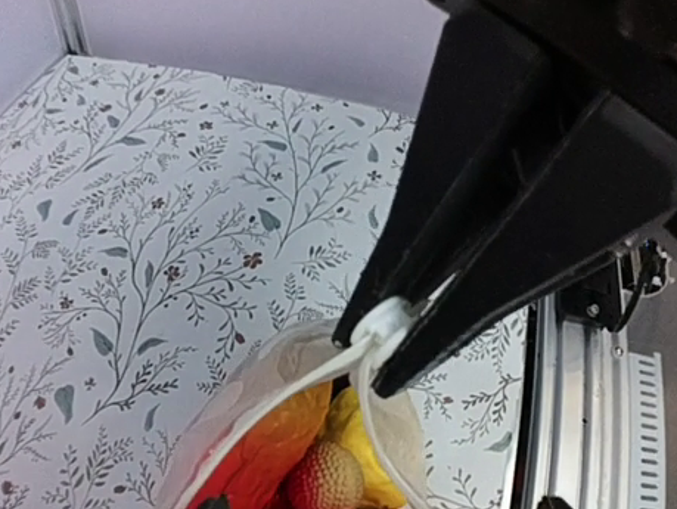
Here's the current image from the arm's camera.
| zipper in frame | Y |
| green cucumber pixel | not in frame |
